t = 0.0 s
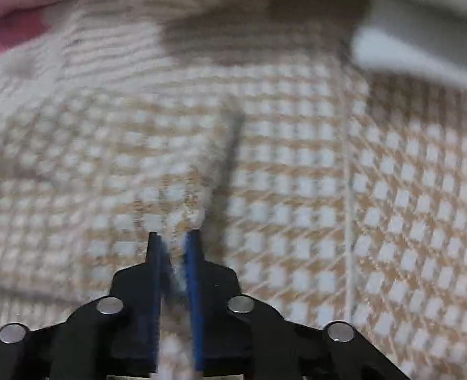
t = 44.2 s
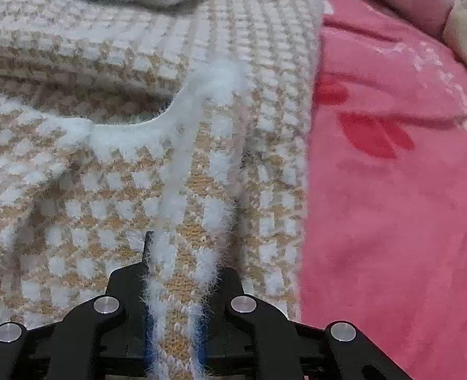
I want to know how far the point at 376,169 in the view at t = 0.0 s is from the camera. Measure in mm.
166
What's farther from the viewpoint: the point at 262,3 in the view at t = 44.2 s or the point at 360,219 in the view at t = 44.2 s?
point at 262,3 in the view at t = 44.2 s
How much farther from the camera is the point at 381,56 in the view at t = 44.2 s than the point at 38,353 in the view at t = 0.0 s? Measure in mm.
268
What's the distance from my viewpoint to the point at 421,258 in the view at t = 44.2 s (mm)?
202
